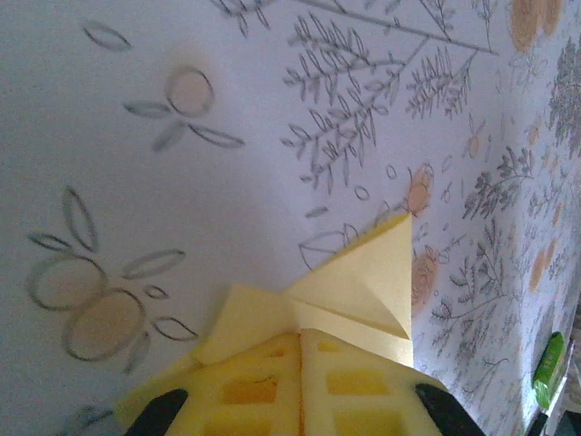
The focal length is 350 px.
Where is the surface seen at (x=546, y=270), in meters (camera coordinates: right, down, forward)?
(0.236, 0.048, 0.327)

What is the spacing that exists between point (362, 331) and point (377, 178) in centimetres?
4.9

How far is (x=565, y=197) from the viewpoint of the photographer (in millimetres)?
320

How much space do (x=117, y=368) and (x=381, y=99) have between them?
9.1 centimetres

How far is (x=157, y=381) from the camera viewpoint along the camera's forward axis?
68 mm

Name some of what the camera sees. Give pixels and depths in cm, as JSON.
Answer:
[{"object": "small green packet", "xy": [549, 368], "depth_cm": 39.7}]

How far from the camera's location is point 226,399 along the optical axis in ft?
0.21

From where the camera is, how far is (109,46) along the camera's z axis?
5.2cm

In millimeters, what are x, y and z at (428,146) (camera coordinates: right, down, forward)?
(47, -25, 124)

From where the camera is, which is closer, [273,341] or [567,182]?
[273,341]

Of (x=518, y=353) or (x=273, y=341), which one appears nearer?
(x=273, y=341)

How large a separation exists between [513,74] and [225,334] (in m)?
0.18

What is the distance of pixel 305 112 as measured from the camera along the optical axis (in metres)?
0.08

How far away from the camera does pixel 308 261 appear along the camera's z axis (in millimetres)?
92

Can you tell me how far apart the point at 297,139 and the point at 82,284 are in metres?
0.05

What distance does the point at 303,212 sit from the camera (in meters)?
0.09

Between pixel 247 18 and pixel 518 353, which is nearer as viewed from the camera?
pixel 247 18

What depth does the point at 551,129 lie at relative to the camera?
239 mm
